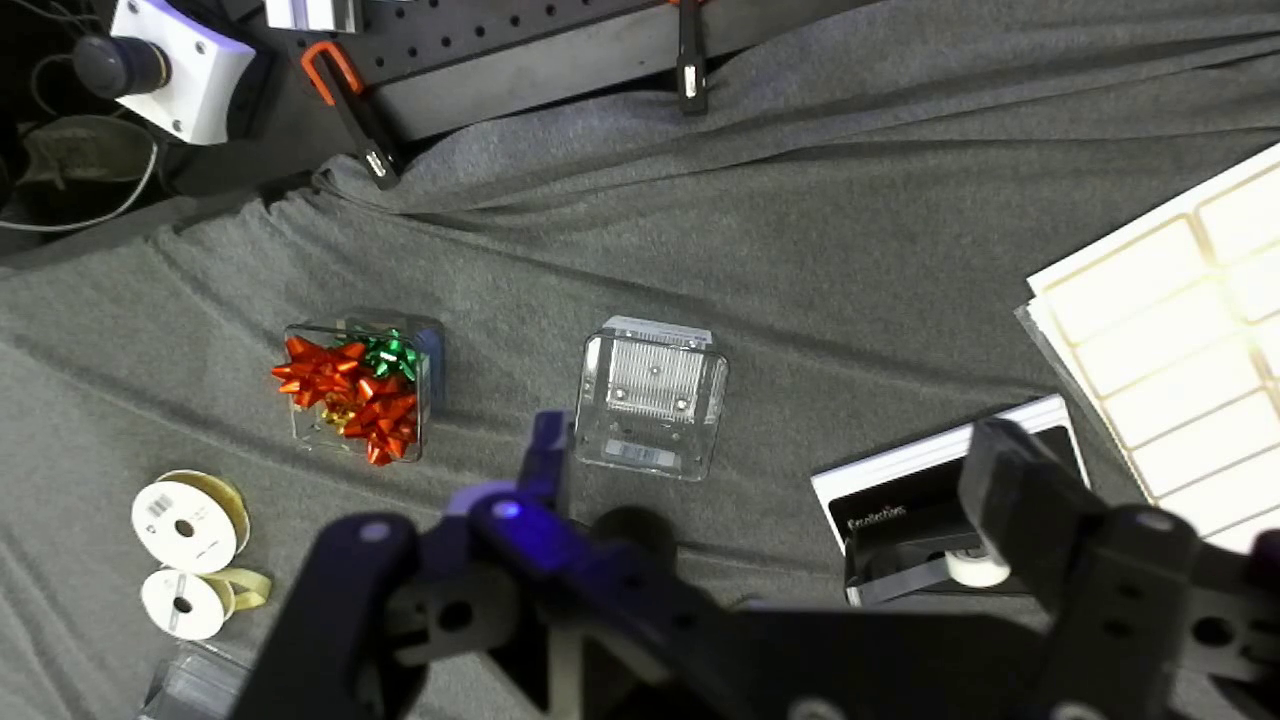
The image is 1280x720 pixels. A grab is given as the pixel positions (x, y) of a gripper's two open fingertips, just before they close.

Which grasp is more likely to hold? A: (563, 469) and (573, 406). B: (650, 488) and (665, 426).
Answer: B

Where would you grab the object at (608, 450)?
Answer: [[645, 475], [655, 433]]

